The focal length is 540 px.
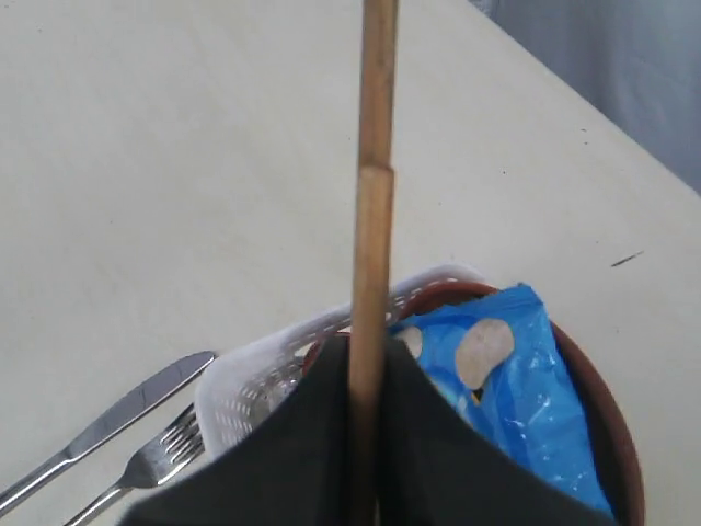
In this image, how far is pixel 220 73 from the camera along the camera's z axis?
0.44 meters

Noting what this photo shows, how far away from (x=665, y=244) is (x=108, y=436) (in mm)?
365

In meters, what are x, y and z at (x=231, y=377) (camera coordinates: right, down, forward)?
(-0.056, 0.064, 0.256)

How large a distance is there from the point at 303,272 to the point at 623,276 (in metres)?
0.20

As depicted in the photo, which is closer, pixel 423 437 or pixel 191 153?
pixel 423 437

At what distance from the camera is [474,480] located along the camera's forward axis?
65mm

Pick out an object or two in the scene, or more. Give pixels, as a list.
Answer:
- chopsticks (375, 166)

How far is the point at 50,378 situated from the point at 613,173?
39.4 centimetres

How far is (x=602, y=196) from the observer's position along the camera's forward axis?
1.189ft

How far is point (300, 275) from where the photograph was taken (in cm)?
36.0

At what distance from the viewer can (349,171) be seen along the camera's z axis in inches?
15.30

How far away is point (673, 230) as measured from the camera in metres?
0.35

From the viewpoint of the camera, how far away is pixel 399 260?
357 millimetres

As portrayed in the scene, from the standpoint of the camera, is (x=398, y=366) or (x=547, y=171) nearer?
(x=398, y=366)

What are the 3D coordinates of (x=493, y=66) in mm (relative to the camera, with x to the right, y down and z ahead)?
(110, -133, 414)

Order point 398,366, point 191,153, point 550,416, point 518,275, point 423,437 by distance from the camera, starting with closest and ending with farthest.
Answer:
point 423,437 < point 398,366 < point 550,416 < point 518,275 < point 191,153

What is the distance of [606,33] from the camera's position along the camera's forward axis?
0.75 m

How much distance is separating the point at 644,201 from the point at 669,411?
0.13 metres
